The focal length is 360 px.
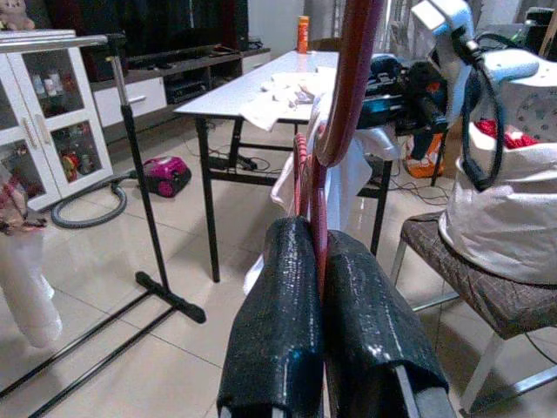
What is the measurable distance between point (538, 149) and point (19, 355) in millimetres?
1487

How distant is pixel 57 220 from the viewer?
5.446ft

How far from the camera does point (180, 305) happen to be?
122.4 centimetres

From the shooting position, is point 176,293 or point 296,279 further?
point 176,293

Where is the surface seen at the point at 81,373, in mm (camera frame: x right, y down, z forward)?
(-588, 483, 1032)

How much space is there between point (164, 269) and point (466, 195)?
3.143 feet

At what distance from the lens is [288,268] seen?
0.070 metres

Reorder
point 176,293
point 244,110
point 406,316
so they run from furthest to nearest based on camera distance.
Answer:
1. point 176,293
2. point 244,110
3. point 406,316

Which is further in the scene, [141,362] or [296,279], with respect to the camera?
[141,362]

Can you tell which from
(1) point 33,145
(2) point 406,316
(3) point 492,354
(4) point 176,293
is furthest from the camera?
(1) point 33,145

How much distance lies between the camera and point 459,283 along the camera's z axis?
2.980 feet

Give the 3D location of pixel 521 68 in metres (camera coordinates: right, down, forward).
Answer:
(0.195, -0.114, 0.284)

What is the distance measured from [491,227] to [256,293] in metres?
0.868

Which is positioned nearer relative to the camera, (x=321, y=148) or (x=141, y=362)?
(x=321, y=148)

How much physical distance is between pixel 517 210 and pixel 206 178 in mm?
870

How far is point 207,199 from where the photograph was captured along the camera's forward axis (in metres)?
1.212

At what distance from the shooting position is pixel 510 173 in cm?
74.1

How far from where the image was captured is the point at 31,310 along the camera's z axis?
877mm

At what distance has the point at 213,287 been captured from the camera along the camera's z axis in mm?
1342

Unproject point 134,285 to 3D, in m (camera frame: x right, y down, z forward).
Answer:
(-0.561, 0.292, 1.342)

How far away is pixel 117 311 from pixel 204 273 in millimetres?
338

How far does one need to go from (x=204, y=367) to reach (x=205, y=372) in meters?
0.016

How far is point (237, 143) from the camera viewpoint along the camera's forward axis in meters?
1.162
